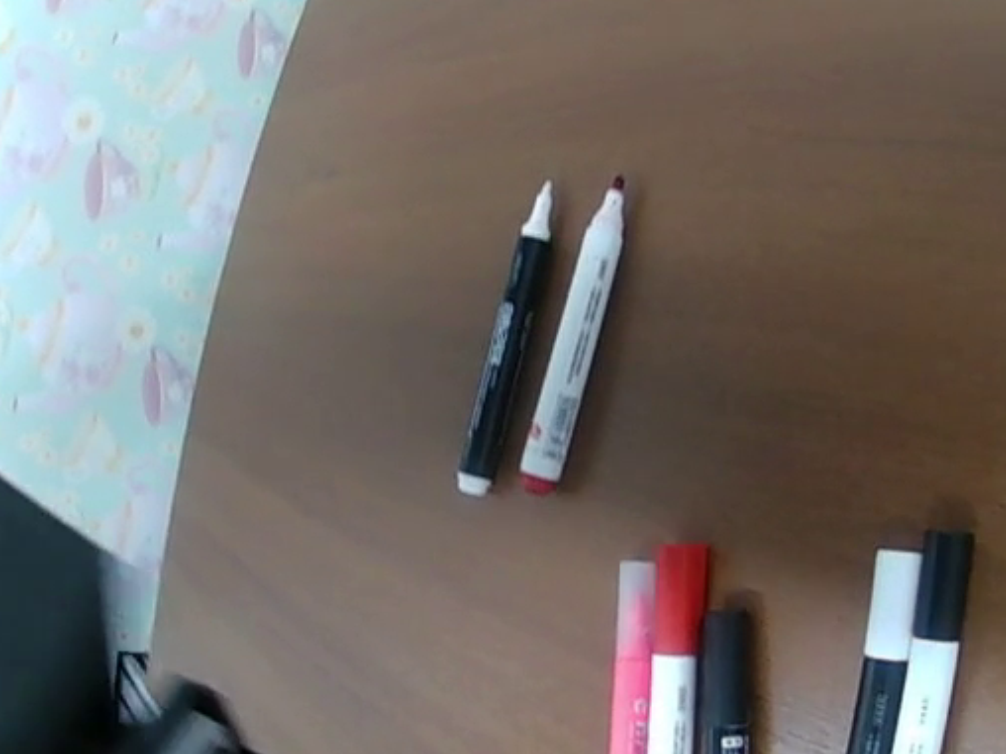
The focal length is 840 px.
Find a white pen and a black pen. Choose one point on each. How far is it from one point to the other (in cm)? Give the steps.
White pen: pixel (571, 343), depth ≈ 32.6 cm
Black pen: pixel (509, 343), depth ≈ 35.3 cm
Difference in the image plane ≈ 2.5 cm
Depth difference = 35.3 − 32.6 = 2.7 cm
Distance = √(difference in the image plane² + depth difference²) = √(2.5² + 2.7²) = 3.7 cm
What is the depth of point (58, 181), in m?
0.578
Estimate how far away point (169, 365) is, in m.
0.676
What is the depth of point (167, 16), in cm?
60.6
